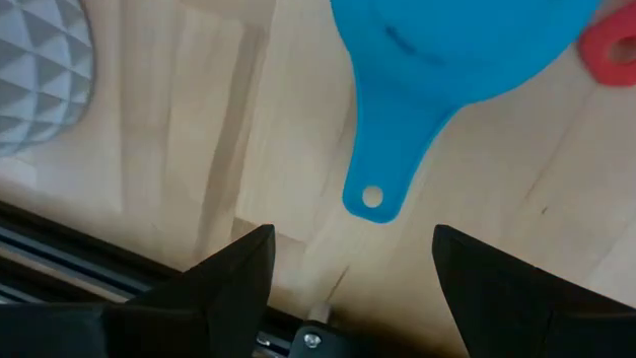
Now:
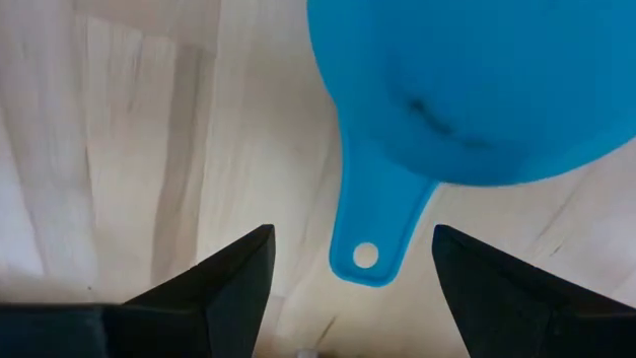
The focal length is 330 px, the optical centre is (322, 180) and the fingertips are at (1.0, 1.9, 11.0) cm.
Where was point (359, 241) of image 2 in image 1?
[368, 183]
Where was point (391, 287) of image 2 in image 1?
[394, 224]
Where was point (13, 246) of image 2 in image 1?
[106, 184]
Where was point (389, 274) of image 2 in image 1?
[392, 211]
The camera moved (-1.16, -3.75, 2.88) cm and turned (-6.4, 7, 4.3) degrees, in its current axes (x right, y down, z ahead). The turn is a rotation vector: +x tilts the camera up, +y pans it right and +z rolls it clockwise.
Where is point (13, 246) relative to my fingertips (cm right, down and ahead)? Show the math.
Same point in image 1: (106, 184)
Lens distortion: small
Corrected for the turn = (106, 184) rotated by (6.4, -7, -4.3) degrees = (42, 165)
Disparity in y = 165 − 246 = -81 px
Pixels from centre = 165 − 180 = -15 px
Depth = (focal length × move down − pixels from centre × move ahead) ÷ disparity = (330 × (-3.75) − (-15) × 2.88) ÷ (-81) = (-1237.5 − (-43.2)) ÷ (-81) = -1194.3 ÷ (-81) = 14.7 cm
Right of the camera = (x − centre x) × depth ÷ focal length = (13 − 322) × 14.7 ÷ 330 = -13.8 cm
Down from the camera = (y − centre y) × depth ÷ focal length = (246 − 180) × 14.7 ÷ 330 = 2.9 cm
From the fingertips = (right, down, depth) − fingertips = (-13.8, 2.9, 14.7) − (1.0, 1.9, 11.0) = (-14.8, 1.0, 3.7) cm
Between the fingers? no
